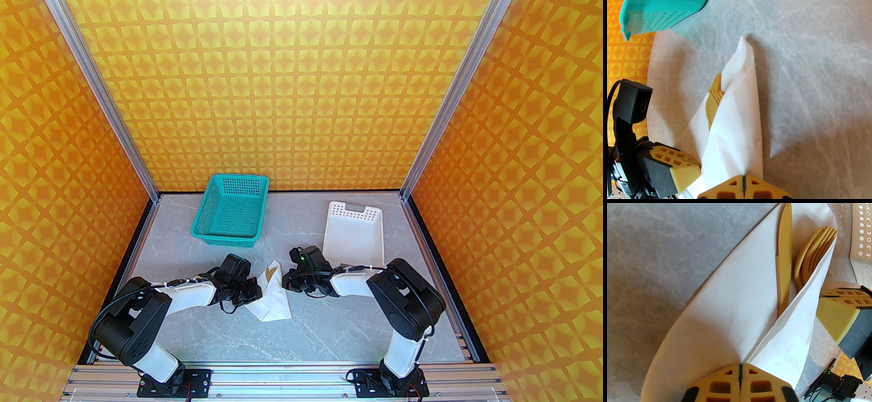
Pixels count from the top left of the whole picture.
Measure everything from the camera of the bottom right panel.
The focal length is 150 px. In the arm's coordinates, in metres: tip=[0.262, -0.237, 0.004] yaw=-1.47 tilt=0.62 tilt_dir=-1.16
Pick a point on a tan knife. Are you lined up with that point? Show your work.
Tan knife: at (784, 257)
Going straight down, the gripper lands at: (728, 361)
Gap right in the image: about 0.035 m
Gap up in the image: about 0.066 m
Image right, in the arm's axes = (cos(yaw), sin(yaw)) = (cos(-1.47), sin(-1.47)) = (0.101, -0.995)
Image up, in the arm's axes = (-sin(yaw), cos(yaw)) = (0.995, 0.101)
Move = gap right * image right + gap up * image up = 0.035 * (0.101, -0.995) + 0.066 * (0.995, 0.101) = (0.069, -0.028) m
Goal = tip + move = (0.262, -0.237) + (0.069, -0.028) = (0.331, -0.265) m
Distance to move = sqrt(0.069^2 + (-0.028)^2) = 0.074 m
Lined up (within 0.02 m)? 0.074 >= 0.02, so no
